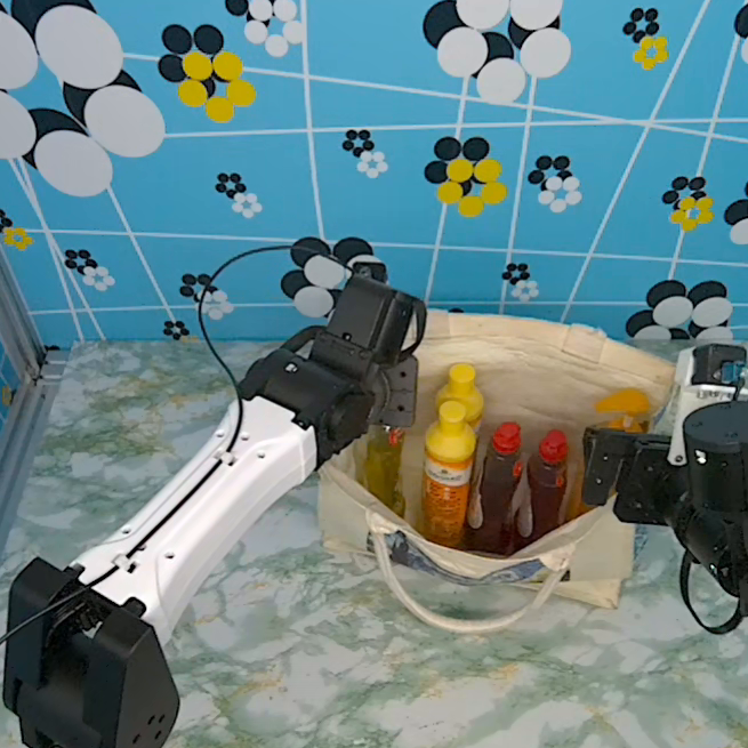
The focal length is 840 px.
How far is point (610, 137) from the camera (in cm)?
101.3
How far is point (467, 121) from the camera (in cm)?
99.2
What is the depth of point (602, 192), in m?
1.075
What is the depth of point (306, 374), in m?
0.611
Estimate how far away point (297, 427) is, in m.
0.577
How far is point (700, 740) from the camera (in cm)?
88.1
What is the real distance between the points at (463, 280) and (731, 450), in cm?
70.7
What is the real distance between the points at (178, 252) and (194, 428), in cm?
24.0
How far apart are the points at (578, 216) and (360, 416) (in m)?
0.596
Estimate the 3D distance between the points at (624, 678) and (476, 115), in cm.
66.2
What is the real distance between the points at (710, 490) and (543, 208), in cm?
63.9
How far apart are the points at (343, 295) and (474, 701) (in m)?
0.494
